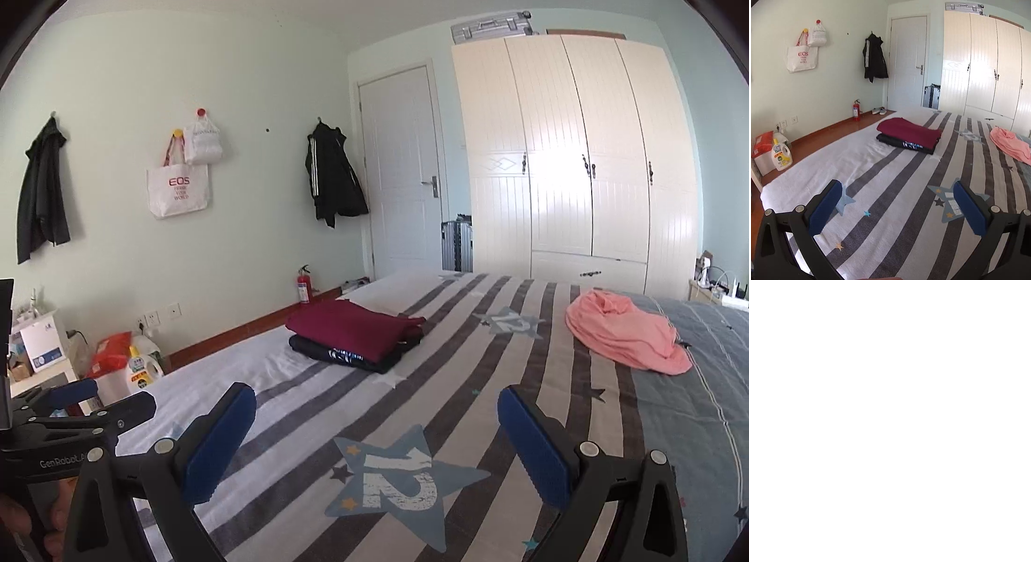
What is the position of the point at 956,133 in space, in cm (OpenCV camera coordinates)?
(41.7, -4.4, 76.8)

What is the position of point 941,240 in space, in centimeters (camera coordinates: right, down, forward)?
(11.2, 22.9, 22.2)

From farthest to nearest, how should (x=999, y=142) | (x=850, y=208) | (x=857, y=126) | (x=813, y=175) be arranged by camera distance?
(x=857, y=126), (x=999, y=142), (x=813, y=175), (x=850, y=208)

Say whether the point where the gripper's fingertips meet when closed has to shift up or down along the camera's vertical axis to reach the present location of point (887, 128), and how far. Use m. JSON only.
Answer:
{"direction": "up", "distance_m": 0.091}

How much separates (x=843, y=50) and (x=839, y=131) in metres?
1.275

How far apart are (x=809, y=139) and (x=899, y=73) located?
2056 millimetres

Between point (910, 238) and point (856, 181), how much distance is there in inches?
9.57

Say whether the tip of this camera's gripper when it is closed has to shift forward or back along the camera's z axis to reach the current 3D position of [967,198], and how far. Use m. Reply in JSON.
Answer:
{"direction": "back", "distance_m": 0.054}

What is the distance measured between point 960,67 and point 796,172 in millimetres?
1983

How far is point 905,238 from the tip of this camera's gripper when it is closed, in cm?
21.3

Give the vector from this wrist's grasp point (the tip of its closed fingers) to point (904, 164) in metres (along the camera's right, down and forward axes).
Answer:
(0.043, 0.057, 0.351)

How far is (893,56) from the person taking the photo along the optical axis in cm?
236.5

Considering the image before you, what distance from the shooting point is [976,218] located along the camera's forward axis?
6.1 centimetres

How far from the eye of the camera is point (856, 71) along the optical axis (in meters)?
1.994

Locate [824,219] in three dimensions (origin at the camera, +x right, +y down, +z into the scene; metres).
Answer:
(-0.047, 0.055, 0.072)

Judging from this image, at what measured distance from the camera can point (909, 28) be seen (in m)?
1.929

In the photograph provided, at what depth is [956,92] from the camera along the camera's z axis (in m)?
1.592

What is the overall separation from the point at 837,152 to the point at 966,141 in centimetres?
68.4

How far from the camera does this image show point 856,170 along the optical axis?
0.450 meters

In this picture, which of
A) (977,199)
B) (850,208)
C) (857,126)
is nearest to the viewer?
(977,199)

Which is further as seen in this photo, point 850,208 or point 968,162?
point 968,162

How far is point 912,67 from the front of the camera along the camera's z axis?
226.6cm

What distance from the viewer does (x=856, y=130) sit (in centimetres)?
192.0

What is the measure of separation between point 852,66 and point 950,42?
155.1cm

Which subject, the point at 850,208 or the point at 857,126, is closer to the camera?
the point at 850,208

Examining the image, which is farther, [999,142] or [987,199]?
[999,142]

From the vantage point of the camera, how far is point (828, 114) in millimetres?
1817
